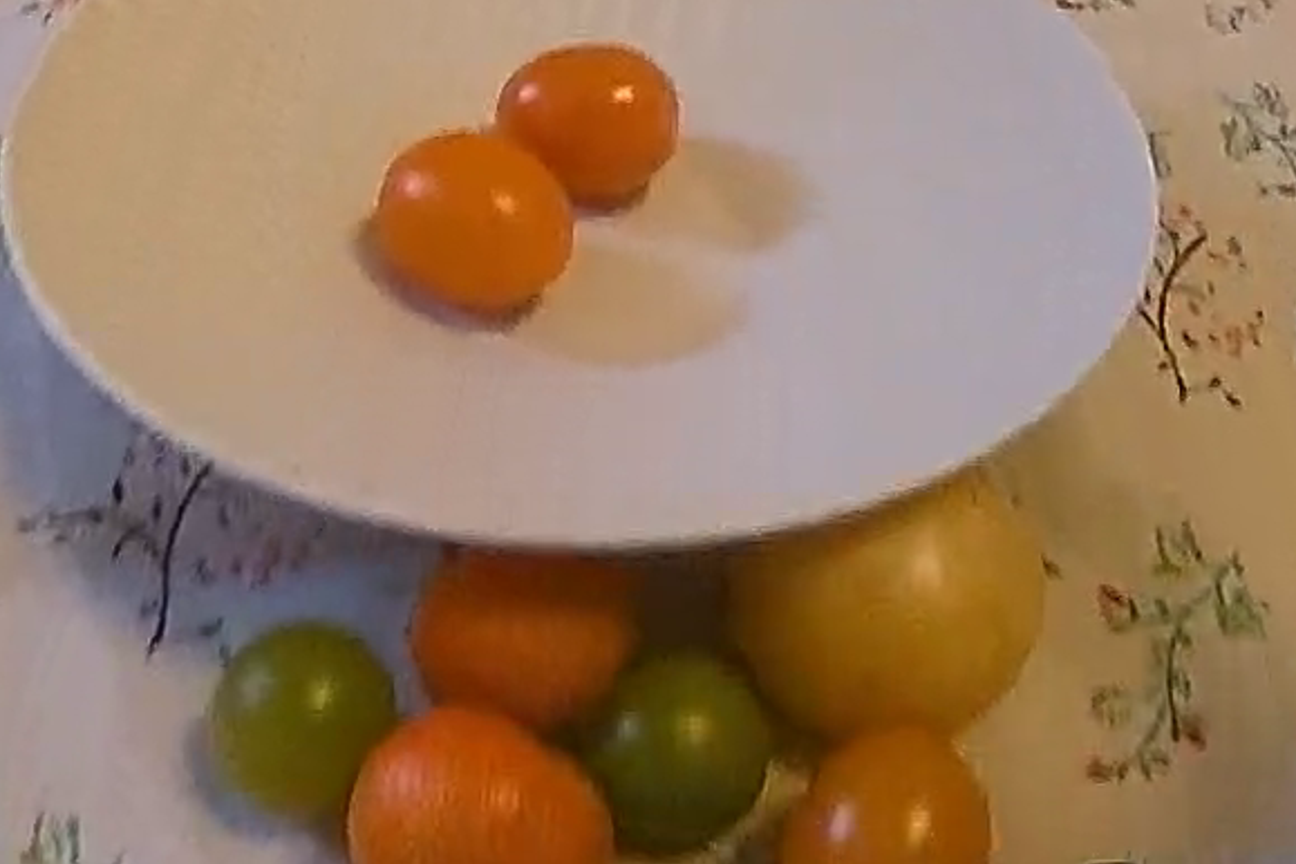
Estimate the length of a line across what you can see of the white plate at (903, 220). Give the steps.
Actual size: about 20.4 cm
Opposite edges: (4, 163), (1153, 224)
Size in the image = sqrt((1153 - 4)^2 + (224 - 163)^2) = 1151 px
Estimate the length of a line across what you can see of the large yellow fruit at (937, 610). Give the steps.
Actual size: about 4.9 cm
Opposite edges: (750, 675), (1044, 574)
Size in the image = sqrt((1044 - 750)^2 + (675 - 574)^2) = 311 px
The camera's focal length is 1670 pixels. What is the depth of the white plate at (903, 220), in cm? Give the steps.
Depth = focal length * actual size / size in the image = 1670 * 20.4 / 1151 = 29.6 cm
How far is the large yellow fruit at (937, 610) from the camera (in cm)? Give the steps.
Depth = focal length * actual size / size in the image = 1670 * 4.9 / 311 = 26.3 cm
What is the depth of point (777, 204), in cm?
32.6
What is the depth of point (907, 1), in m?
0.34
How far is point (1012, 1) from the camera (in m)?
0.33
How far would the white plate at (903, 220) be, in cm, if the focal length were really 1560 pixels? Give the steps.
Depth = focal length * actual size / size in the image = 1560 * 20.4 / 1151 = 27.6 cm
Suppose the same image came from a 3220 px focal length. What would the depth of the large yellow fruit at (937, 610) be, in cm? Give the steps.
Depth = focal length * actual size / size in the image = 3220 * 4.9 / 311 = 50.7 cm
